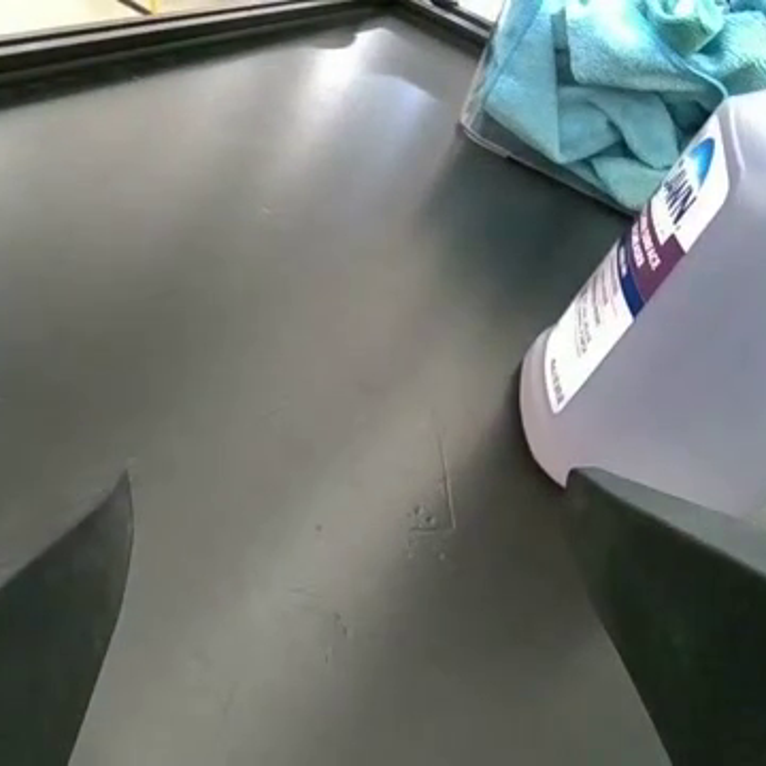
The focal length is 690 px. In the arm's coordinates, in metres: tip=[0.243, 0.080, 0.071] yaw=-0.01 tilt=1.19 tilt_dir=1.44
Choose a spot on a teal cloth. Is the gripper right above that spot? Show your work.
Teal cloth: pixel (613, 73)
Spot straight below the gripper: (227, 711)
Gap right in the picture ~ 0.190 m
Gap up in the picture ~ 0.361 m
Picture right, in the arm's axes = (cos(yaw), sin(yaw)) = (cos(-0.01), sin(-0.01)) = (1.000, -0.010)
Picture up, in the arm's axes = (-sin(yaw), cos(yaw)) = (0.010, 1.000)
Move = gap right * picture right + gap up * picture up = 0.190 * (1.000, -0.010) + 0.361 * (0.010, 1.000) = (0.194, 0.359) m
Goal = tip + move = (0.243, 0.080) + (0.194, 0.359) = (0.437, 0.439) m
Distance to move = sqrt(0.194**2 + 0.359**2) = 0.408 m
Lined up (within 0.02 m)? 0.408 >= 0.02, so no
